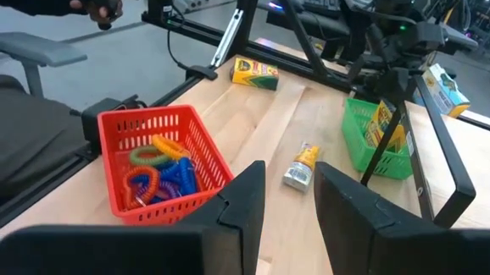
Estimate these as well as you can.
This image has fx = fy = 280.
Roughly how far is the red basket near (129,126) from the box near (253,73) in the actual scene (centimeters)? roughly 29.4 cm
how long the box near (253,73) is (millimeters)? 97 mm.
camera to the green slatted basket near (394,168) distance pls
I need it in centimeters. I'd estimate 42.1 cm.
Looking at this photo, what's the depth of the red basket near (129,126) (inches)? Looks like 13.5 in.
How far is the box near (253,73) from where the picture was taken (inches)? 22.7 in or so.
